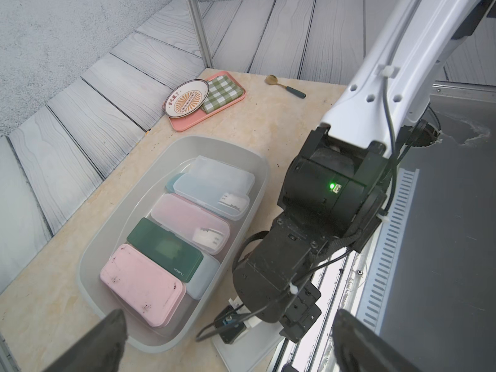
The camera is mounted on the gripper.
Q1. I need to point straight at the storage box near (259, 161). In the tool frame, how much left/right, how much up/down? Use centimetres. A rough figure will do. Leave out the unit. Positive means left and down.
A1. (-10, 8)

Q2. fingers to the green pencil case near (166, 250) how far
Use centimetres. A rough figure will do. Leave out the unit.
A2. 40

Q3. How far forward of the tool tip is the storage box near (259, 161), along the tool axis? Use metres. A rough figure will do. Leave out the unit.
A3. 0.43

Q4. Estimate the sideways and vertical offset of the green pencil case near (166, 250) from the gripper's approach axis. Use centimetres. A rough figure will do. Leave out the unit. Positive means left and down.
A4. (12, 23)

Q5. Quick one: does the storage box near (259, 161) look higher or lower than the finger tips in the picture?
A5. higher

